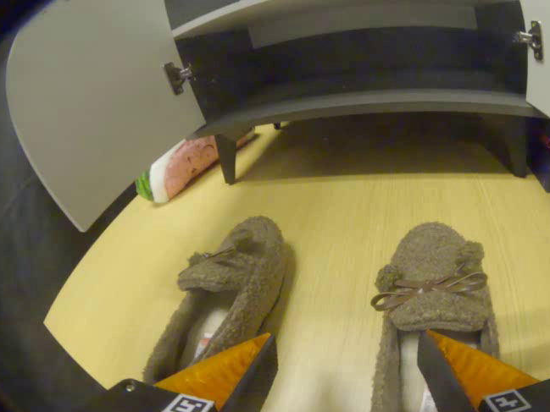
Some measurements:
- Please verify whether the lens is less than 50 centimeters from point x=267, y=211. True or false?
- True
